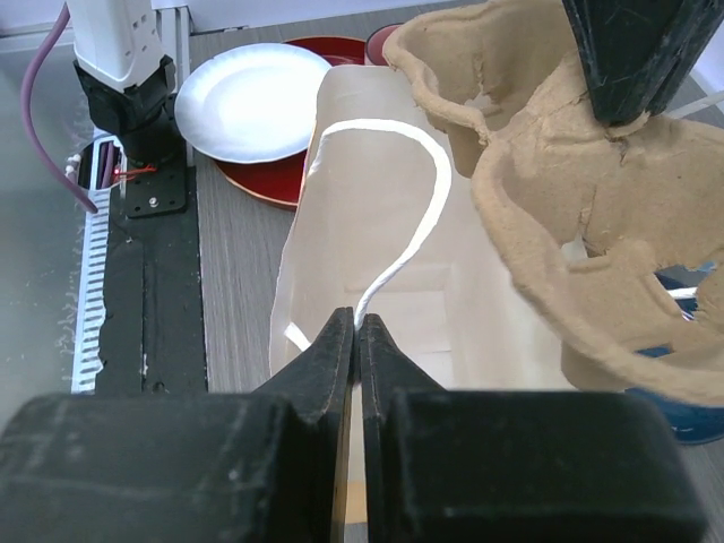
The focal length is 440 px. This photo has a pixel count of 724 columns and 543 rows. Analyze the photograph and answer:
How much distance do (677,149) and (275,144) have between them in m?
0.439

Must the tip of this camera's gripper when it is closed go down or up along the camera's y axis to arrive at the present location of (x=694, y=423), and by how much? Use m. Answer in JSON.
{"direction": "down", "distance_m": 0.113}

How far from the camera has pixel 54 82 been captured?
62.7 cm

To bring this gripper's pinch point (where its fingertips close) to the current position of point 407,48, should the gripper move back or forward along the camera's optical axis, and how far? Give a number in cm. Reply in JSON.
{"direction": "forward", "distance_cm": 5.6}

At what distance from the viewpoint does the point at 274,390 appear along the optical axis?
0.267 ft

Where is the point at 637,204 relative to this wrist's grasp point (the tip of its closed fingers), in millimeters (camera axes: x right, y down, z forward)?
(107, -43, 18)

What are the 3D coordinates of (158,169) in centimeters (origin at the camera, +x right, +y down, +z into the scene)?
(-25.1, -12.5, 53.9)

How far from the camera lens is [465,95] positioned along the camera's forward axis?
0.225 m

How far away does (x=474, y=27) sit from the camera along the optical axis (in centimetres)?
21.1

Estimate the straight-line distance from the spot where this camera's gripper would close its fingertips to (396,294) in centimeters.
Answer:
30.1

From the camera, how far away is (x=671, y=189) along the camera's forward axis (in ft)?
0.528

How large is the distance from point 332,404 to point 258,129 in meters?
0.532

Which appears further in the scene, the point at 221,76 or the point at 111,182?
the point at 221,76

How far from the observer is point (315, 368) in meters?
0.094

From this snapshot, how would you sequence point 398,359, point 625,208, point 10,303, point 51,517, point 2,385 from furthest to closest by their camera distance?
point 10,303, point 2,385, point 625,208, point 398,359, point 51,517

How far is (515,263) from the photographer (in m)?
0.119

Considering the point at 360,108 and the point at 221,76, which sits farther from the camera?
the point at 221,76

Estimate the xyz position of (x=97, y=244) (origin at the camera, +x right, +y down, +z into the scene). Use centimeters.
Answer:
(-30.0, -2.9, 49.5)

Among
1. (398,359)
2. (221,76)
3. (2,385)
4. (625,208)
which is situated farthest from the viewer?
(221,76)

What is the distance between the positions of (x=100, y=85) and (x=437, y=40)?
0.366 metres

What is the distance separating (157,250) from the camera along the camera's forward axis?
1.613 feet

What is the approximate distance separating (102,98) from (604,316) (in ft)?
1.581

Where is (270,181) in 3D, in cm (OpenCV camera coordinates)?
(-10.9, -10.5, 52.0)

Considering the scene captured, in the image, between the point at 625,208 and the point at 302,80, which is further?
the point at 302,80

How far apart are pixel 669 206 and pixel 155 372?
0.429 m

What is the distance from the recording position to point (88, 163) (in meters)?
0.554

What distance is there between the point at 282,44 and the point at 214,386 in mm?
457
